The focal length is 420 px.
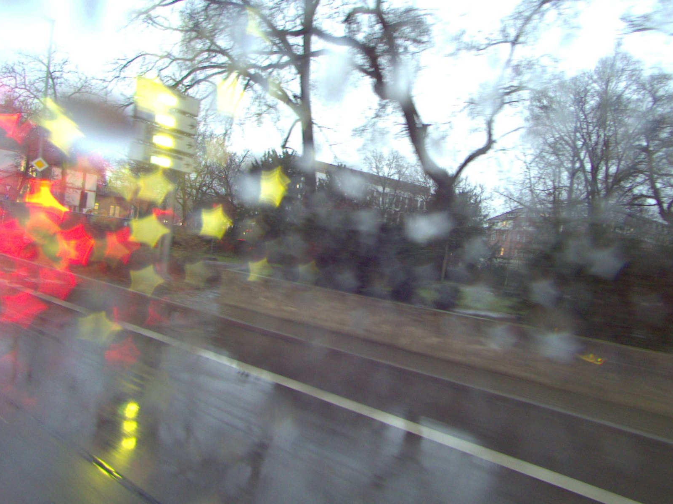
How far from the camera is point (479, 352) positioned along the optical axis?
639 cm

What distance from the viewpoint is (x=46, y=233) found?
1545 cm

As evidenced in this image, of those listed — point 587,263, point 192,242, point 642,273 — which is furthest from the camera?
point 192,242

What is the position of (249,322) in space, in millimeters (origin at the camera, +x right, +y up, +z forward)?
(-1857, -1462, 8972)

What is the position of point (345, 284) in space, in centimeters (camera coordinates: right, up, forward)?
(21, -71, 918)

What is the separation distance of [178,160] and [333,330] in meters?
7.59

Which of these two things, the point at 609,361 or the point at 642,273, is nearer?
the point at 609,361

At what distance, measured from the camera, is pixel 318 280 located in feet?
31.6

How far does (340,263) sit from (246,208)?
29.7m

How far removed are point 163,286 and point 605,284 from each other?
10.5 meters

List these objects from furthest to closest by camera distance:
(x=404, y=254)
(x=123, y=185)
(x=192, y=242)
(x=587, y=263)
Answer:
(x=192, y=242)
(x=123, y=185)
(x=404, y=254)
(x=587, y=263)

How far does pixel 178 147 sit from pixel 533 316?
10.5 meters

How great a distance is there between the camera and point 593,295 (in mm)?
6717

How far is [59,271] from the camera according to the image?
1271 cm

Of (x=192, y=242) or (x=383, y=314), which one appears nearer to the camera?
(x=383, y=314)

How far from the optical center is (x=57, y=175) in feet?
55.7

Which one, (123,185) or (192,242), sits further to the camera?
(192,242)

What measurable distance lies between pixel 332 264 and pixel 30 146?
45.2 ft

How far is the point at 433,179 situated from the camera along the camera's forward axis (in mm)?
13122

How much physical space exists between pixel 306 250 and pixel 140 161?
545cm

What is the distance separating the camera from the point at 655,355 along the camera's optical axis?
626 centimetres

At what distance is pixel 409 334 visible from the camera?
7100 millimetres

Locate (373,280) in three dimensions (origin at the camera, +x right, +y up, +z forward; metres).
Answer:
(0.83, -0.61, 9.13)
